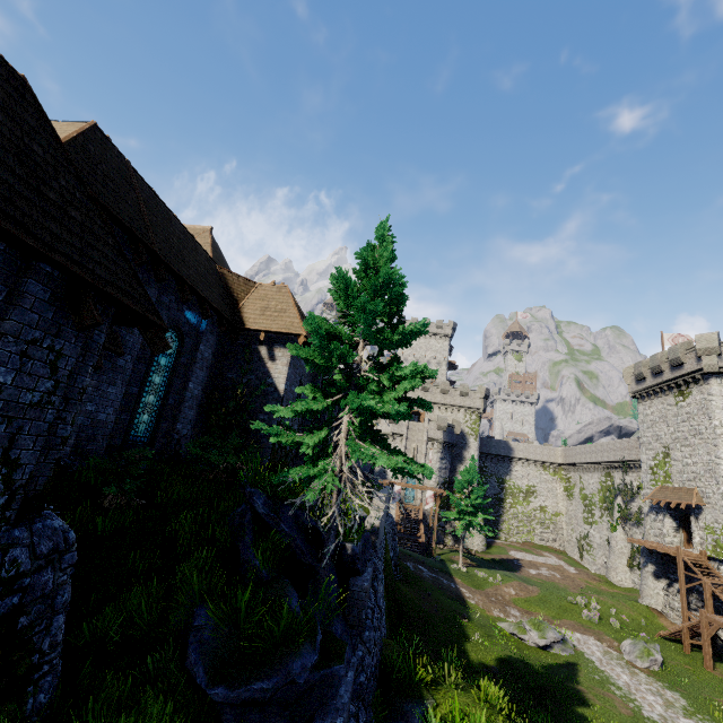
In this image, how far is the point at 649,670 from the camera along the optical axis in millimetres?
21516

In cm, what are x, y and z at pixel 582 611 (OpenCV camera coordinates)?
(1797, 2035, 2941)

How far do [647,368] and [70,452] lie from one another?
4505cm

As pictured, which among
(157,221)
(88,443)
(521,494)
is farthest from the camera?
(521,494)

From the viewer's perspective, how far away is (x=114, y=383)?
974 centimetres

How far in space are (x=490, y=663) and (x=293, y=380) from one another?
1691 centimetres

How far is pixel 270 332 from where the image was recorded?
15.2 meters

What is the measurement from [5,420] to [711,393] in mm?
40799

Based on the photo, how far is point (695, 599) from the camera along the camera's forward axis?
28.0m

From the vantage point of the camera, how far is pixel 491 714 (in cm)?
894

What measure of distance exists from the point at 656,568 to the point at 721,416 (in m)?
15.2

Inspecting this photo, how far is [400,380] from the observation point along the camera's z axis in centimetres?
933

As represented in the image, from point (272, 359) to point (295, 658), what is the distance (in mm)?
11282

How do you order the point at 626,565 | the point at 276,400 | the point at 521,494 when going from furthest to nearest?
the point at 521,494
the point at 626,565
the point at 276,400

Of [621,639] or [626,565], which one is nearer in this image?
[621,639]

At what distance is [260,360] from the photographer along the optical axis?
50.4 ft

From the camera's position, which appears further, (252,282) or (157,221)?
(252,282)

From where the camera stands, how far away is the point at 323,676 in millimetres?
6207

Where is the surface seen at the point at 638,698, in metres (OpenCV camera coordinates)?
(13.98, 16.99, 18.22)

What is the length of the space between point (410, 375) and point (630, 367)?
41.5 meters

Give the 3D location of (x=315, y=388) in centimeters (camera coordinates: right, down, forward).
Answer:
(-134, 78, 1059)

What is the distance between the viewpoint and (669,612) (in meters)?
30.3
